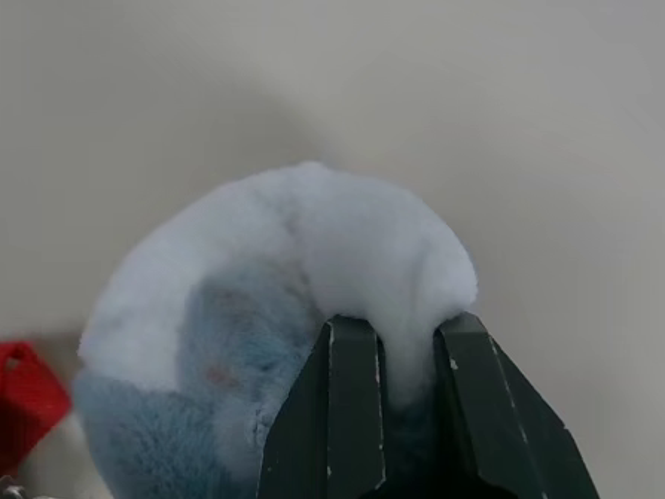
How far from the camera would you say the fluffy white-and-blue pompom near (274,335) is? Measure in centimeters.
I'd estimate 8.8 centimeters.

Quick one: depth of the spot at pixel (258,399)? Measure in centimeters.
Approximately 8.6 centimeters.

Distance from camera to the spot at pixel (0,462): does it exceed 6 centimeters? Yes or no?
Yes.

What's the camera's distance to the spot at pixel (426,309)? Measure in centimeters.
Somewhere near 7.9 centimeters.

